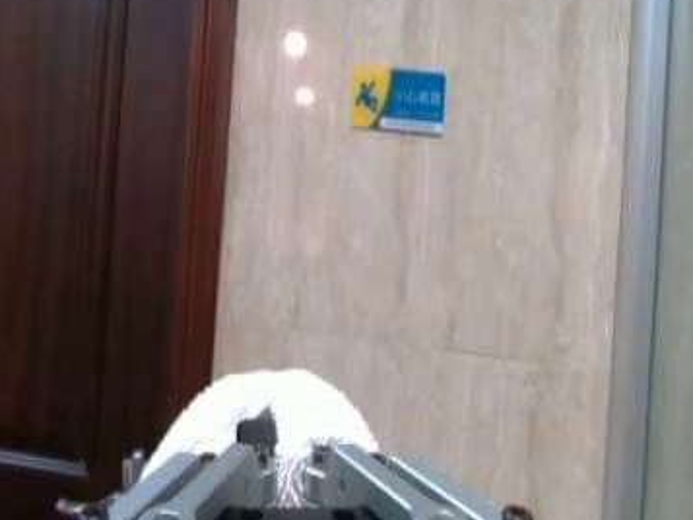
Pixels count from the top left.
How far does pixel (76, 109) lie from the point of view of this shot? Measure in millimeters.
About 891 mm.

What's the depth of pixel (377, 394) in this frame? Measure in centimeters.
It's about 80.9 cm away.

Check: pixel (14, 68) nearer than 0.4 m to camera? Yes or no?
no

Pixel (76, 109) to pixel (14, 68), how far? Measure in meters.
Looks like 0.111 m.

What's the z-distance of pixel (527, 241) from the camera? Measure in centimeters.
Roughly 82.5 cm.

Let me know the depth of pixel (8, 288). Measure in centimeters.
About 88.2 cm.

